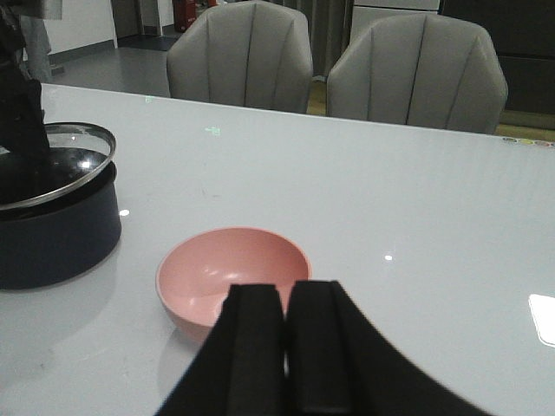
<question>From the camera's point of view, which is nearer: the point at (187, 380) or the point at (247, 208)?</question>
<answer>It looks like the point at (187, 380) is nearer.</answer>
<question>Hey, which is nearer the camera, the point at (237, 370) or the point at (164, 168)?</question>
<answer>the point at (237, 370)</answer>
<question>How much farther into the scene does the point at (68, 371) lie than the point at (268, 326)? No need to be exact.</question>
<answer>Close to 26 cm.</answer>
<question>Give me the range from the camera to the point at (90, 276). No need to be exact.</question>
<answer>It's roughly 45 cm from the lens.</answer>
